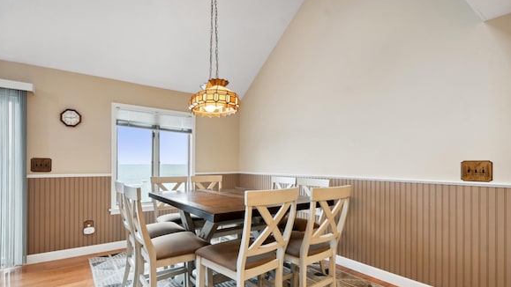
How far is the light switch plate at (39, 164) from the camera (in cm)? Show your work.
Opposite edges: (30, 165), (52, 165)
Real size ≈ 25.8 cm
Size in the image = 52 - 30 = 22 px
Focal length ≈ 250 px
Depth = focal length · real size / size in the image = 250 · 25.8 / 22 = 293.2 cm
